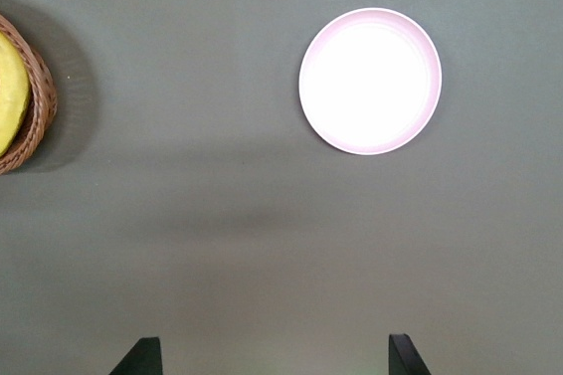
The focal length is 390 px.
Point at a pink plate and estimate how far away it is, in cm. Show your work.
Pixel: (370, 81)
Endpoints: (370, 8), (370, 153)
Span in pixels = 153 - 8 = 145 px
Real span ≈ 19.6 cm
Depth = focal length * real span / span in pixels = 390 * 19.6 / 145 = 52.7 cm
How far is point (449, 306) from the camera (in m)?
0.646
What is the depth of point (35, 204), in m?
0.632
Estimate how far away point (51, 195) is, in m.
0.627
